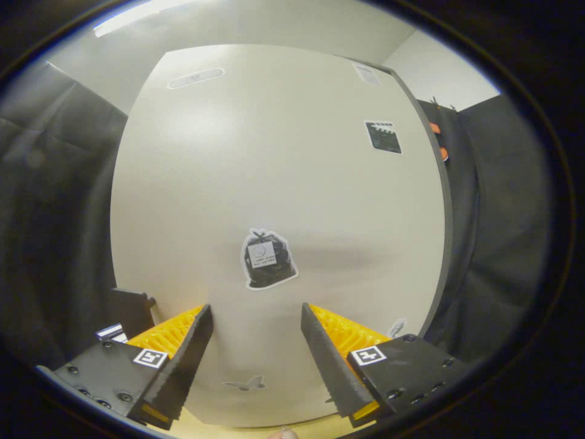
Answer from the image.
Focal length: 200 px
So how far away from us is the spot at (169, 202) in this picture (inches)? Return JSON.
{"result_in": 5.6}
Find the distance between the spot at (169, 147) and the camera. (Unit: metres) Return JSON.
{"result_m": 0.149}
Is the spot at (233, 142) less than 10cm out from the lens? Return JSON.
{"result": false}
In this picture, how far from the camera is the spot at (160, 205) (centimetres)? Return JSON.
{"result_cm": 14.2}
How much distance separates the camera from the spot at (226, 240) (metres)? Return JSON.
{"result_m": 0.143}
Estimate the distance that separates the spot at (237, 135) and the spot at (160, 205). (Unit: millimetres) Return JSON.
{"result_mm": 96}
